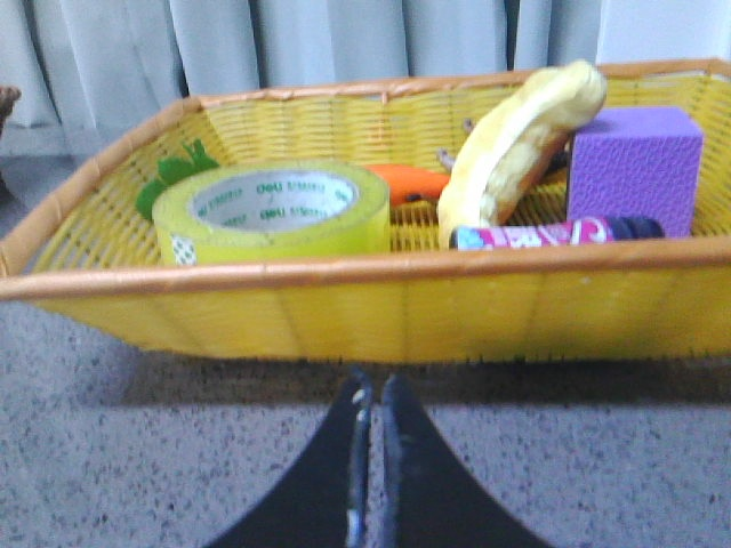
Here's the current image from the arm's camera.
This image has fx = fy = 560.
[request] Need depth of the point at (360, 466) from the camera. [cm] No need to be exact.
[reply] It's roughly 8 centimeters from the lens.
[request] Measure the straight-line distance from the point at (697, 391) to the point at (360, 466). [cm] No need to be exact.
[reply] They're about 19 centimeters apart.
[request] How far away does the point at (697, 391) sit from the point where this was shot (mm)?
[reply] I'd say 218 millimeters.
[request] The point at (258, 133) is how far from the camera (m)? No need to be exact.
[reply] Estimated at 0.42 meters.
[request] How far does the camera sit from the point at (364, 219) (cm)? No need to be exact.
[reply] 24 centimeters from the camera.
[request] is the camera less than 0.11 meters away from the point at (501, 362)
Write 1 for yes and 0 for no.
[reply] 0
